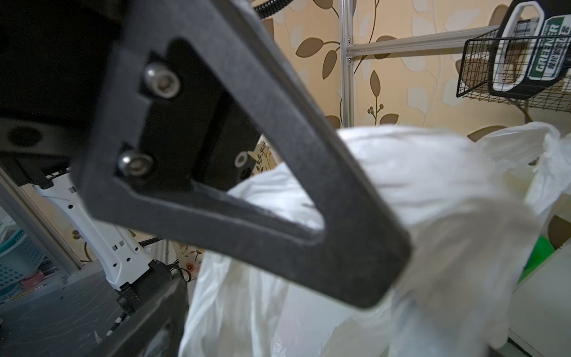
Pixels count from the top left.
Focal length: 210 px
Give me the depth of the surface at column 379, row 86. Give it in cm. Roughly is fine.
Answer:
It's 71cm away.
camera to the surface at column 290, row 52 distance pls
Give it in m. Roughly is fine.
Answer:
I'd say 0.70m.
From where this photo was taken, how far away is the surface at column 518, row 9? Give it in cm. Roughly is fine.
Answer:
Close to 27cm.
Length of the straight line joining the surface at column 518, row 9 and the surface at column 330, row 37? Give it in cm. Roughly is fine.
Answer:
My estimate is 56cm.
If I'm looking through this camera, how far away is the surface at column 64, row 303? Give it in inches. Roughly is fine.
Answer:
It's 22in away.
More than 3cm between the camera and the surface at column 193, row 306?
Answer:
yes
